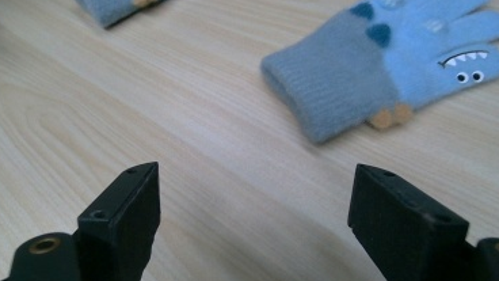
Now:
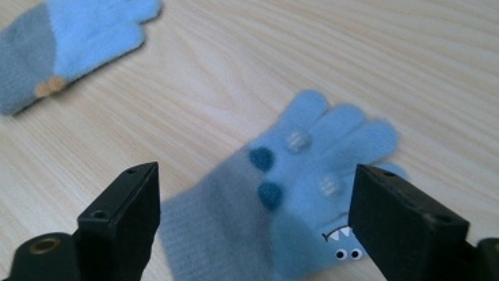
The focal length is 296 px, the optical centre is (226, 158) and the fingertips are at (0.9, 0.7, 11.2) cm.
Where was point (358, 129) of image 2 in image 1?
out of view
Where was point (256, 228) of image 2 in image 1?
[370, 63]
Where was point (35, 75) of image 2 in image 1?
out of view
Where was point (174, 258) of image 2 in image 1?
[296, 82]
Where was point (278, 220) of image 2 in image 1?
[392, 52]
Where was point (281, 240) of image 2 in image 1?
[398, 69]
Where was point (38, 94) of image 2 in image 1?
[136, 3]
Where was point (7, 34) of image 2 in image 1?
out of view
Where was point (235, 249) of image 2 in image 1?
[355, 75]
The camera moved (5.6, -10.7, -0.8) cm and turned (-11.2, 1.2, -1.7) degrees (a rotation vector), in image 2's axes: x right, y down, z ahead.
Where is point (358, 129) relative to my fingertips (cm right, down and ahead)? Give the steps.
Same point in image 1: out of view, so can't triangulate
Depth by eye ~ 15.5 cm
Right of the camera = (x - centre x) * depth / focal length = (358 - 226) * 15.5 / 296 = 6.9 cm
Down from the camera = (y - centre y) * depth / focal length = (129 - 158) * 15.5 / 296 = -1.5 cm
From the fingertips = (right, down, depth) - fingertips = (6.9, -1.5, 15.5) - (0.9, 0.7, 11.2) = (6.0, -2.2, 4.3) cm
Between the fingers? no
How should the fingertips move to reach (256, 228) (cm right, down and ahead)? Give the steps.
Same point in image 1: (370, 63)
Lens distortion: small
Without the rotation = (370, 63) rotated by (11.2, -1.2, 1.7) degrees = (378, 0)
Parallax in y = 0 - 228 = -228 px
Pixels from centre = 0 - 158 = -158 px
Depth = (focal length * move down - pixels from centre * move ahead) / parallax = (296 * (-10.7) - (-158) * (-0.8)) / (-228) = (-3167.2 - 126.4) / (-228) = -3293.6 / (-228) = 14.4 cm
Right of the camera = (x - centre x) * depth / focal length = (256 - 226) * 14.4 / 296 = 1.5 cm
Down from the camera = (y - centre y) * depth / focal length = (228 - 158) * 14.4 / 296 = 3.4 cm
From the fingertips = (right, down, depth) - fingertips = (1.5, 3.4, 14.4) - (0.9, 0.7, 11.2) = (0.6, 2.7, 3.2) cm
Between the fingers? no
